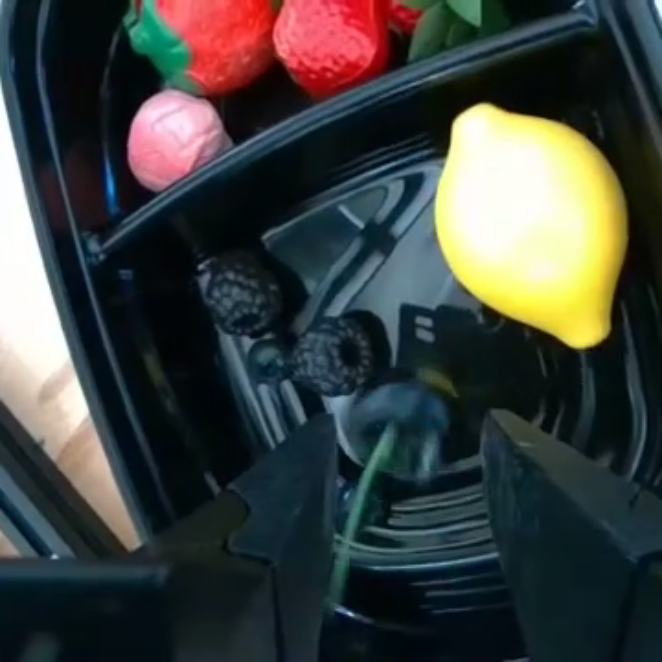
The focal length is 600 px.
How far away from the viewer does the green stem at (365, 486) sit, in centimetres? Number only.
18.1
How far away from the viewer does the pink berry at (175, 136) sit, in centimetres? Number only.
17.4
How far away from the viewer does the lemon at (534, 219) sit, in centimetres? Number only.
13.7
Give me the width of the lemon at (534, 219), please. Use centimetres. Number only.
4.6
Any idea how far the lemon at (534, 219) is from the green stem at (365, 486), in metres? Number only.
0.092
